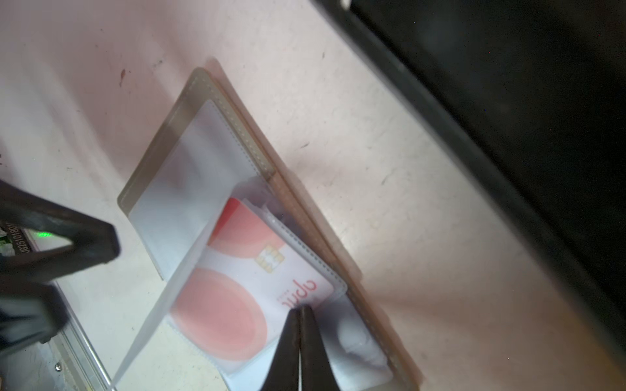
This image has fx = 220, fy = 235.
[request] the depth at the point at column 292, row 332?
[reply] Estimated at 76 millimetres.
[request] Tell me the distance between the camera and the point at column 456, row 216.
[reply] Roughly 72 millimetres.
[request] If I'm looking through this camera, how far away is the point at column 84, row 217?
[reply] Approximately 90 millimetres.
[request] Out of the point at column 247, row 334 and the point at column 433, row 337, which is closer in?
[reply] The point at column 433, row 337 is closer to the camera.
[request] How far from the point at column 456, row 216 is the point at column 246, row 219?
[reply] They're about 78 millimetres apart.
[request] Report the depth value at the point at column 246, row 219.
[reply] Estimated at 94 millimetres.
